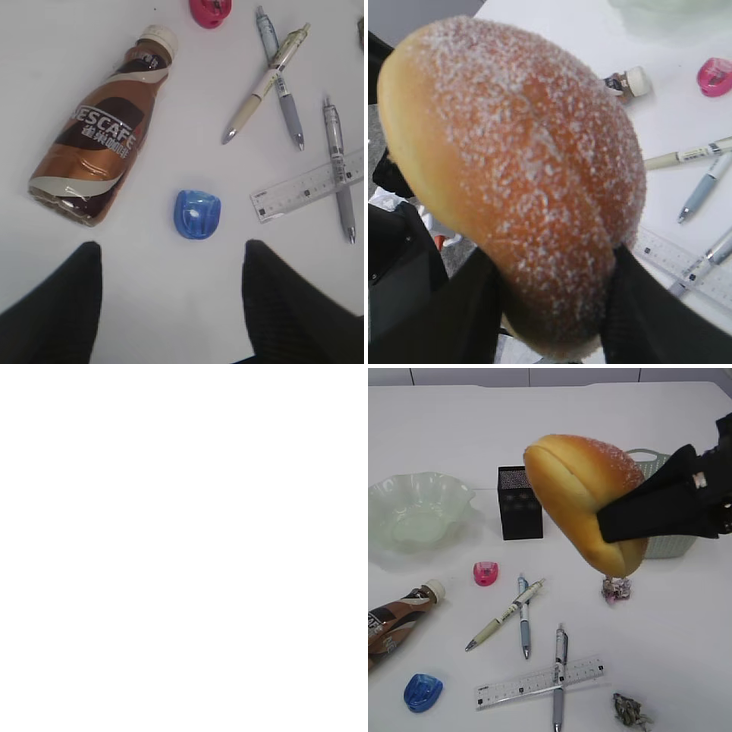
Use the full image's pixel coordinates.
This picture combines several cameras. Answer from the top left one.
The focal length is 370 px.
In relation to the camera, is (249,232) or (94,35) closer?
(94,35)

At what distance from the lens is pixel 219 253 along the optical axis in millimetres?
330

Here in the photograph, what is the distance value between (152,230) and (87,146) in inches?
3.97

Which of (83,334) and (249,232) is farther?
(249,232)

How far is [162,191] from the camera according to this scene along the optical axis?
0.319 meters

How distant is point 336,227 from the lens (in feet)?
1.236

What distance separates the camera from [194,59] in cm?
34.6

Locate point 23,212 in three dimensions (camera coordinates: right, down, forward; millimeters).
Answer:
(-119, 23, 279)

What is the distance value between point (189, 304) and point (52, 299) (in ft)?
0.808

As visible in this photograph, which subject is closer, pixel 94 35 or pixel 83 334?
pixel 83 334

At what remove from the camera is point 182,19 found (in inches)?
13.68

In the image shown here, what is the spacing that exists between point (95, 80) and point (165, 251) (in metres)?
0.155

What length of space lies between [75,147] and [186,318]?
0.553ft

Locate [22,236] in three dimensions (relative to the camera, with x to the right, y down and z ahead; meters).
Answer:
(-0.119, 0.040, 0.276)

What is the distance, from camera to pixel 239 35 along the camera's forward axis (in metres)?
0.366

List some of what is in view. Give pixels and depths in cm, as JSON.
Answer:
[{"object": "pen", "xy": [337, 163], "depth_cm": 37.9}, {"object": "ruler", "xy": [303, 186], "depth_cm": 36.7}, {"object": "coffee", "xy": [105, 144], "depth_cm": 24.8}, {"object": "blue pencil sharpener", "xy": [198, 215], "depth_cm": 30.7}]

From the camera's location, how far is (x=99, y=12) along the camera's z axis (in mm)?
319

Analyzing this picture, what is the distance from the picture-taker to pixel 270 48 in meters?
0.367
